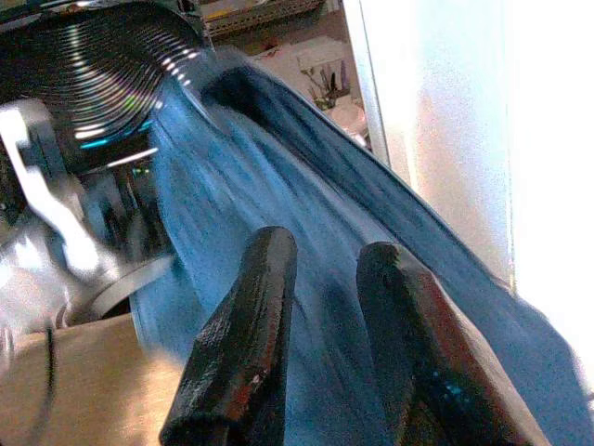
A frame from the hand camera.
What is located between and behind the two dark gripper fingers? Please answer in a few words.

A piece of cloth

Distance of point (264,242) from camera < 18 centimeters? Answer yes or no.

Yes.

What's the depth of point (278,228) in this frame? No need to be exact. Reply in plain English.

I'd estimate 10 centimeters.

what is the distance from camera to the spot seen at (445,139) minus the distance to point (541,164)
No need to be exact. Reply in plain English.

That's about 6 centimeters.

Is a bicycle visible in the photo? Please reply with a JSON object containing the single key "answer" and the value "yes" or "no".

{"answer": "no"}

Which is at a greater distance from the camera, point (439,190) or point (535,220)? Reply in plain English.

Point (439,190) sits farther back.

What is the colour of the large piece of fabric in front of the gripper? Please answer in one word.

Blue

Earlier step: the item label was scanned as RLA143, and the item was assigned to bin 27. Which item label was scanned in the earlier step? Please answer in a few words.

RLA143

